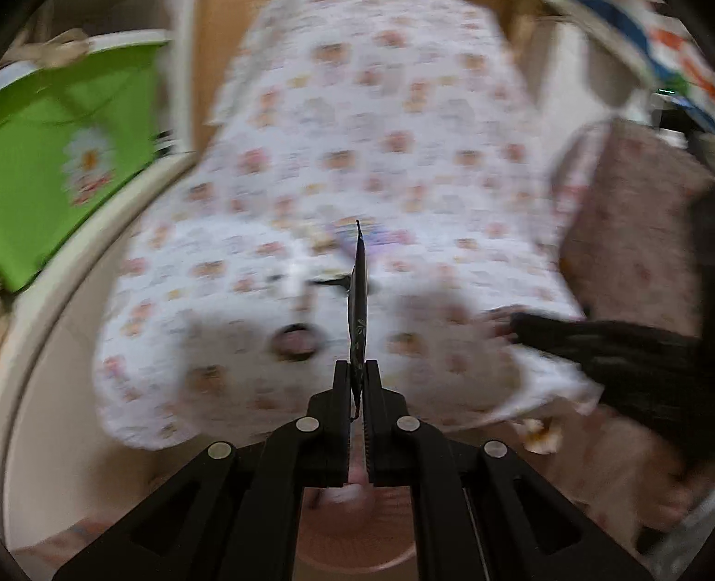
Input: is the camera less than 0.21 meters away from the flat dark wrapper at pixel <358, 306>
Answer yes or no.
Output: yes
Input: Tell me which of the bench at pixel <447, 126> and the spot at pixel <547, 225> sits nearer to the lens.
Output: the bench at pixel <447, 126>
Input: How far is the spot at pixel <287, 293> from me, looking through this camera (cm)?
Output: 26.3 centimeters
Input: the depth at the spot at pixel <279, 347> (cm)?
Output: 22.0 centimeters
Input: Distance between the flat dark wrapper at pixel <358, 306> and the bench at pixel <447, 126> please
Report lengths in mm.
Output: 285 millimeters
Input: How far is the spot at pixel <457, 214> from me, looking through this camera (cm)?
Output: 37.0 centimeters
